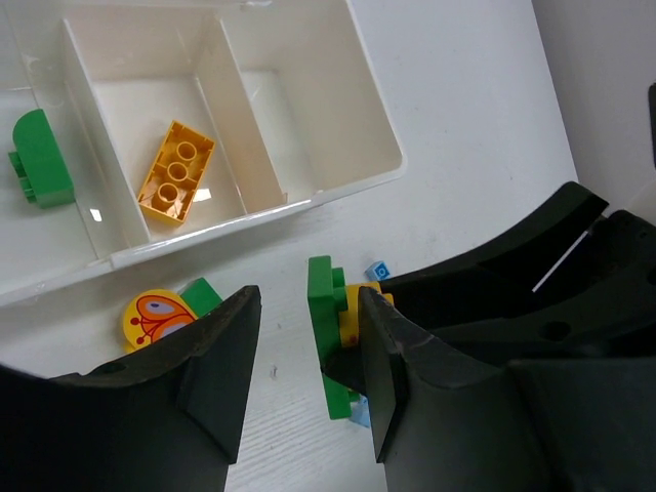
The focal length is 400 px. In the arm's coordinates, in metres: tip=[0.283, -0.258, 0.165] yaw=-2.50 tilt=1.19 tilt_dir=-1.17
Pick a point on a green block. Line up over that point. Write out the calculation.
Green block: at (37, 161)
Spot straight below the gripper: (314, 295)
Gap right in the image ≈ -0.106 m
Gap up in the image ≈ 0.079 m
Image right, in the arm's axes = (cos(yaw), sin(yaw)) = (cos(-2.50), sin(-2.50)) = (-0.801, -0.598)
Image up, in the arm's axes = (-sin(yaw), cos(yaw)) = (0.598, -0.801)
Move = gap right * image right + gap up * image up = -0.106 * (-0.801, -0.598) + 0.079 * (0.598, -0.801) = (0.132, 0.000) m
Goal = tip + move = (0.283, -0.258) + (0.132, 0.000) = (0.415, -0.258) m
Distance to move = sqrt(0.132^2 + 0.000^2) = 0.132 m
Already lined up (within 0.02 m)? 0.132 >= 0.02, so no
